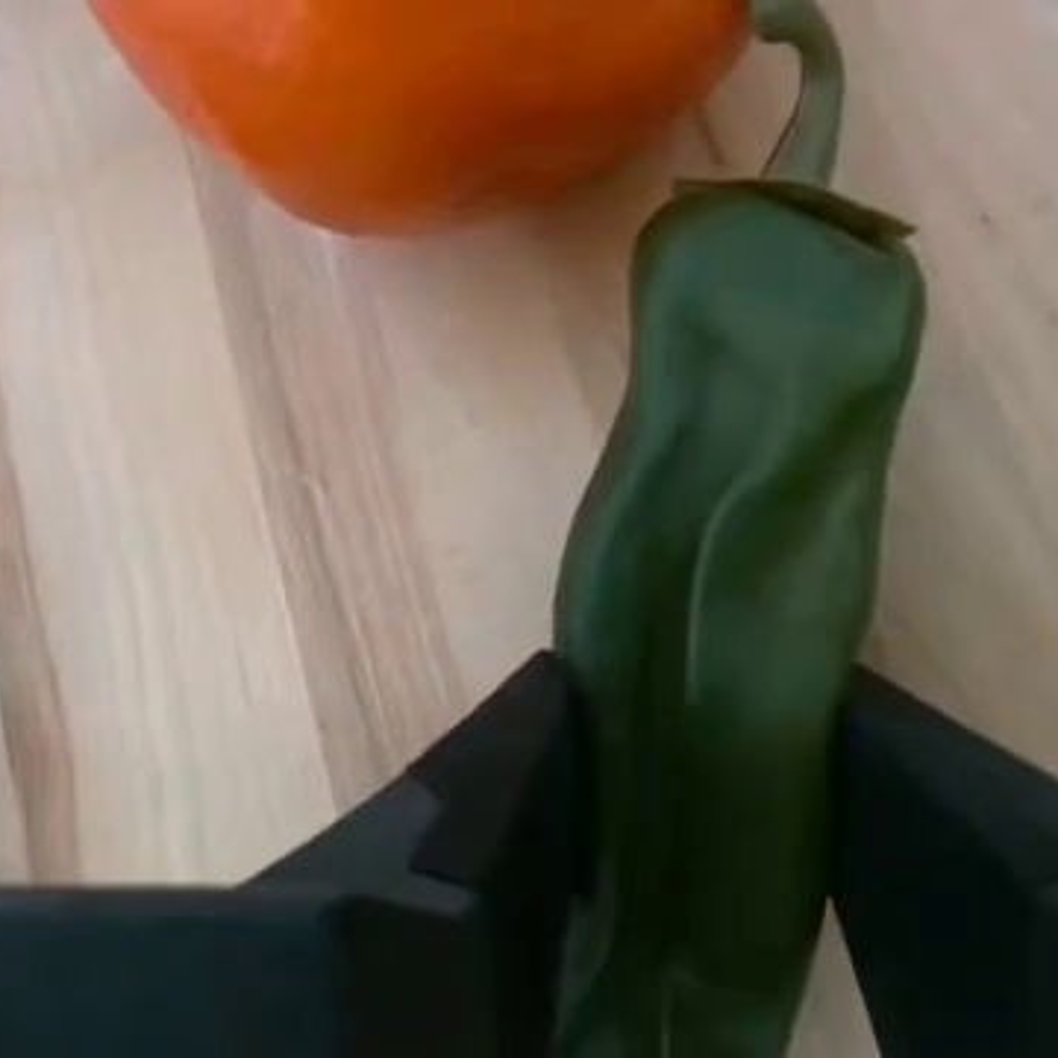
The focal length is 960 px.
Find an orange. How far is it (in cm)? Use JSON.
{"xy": [409, 113], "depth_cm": 8.8}
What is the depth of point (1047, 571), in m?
0.110
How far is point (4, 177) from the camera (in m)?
0.147
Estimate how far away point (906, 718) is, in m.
0.086
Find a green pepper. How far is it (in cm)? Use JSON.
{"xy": [718, 574], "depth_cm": 9.1}
